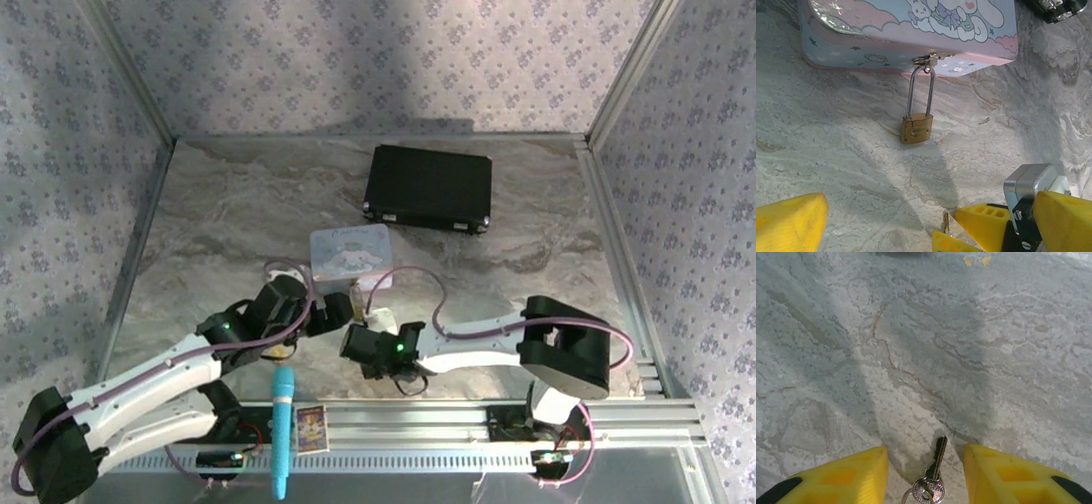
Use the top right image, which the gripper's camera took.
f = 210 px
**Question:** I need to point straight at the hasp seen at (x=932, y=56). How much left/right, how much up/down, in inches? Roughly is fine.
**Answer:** Shift 0 inches right and 2 inches up.

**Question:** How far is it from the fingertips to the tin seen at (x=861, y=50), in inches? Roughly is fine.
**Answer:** It measures 4 inches.

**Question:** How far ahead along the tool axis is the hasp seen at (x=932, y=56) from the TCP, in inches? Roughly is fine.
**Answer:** Still 4 inches.

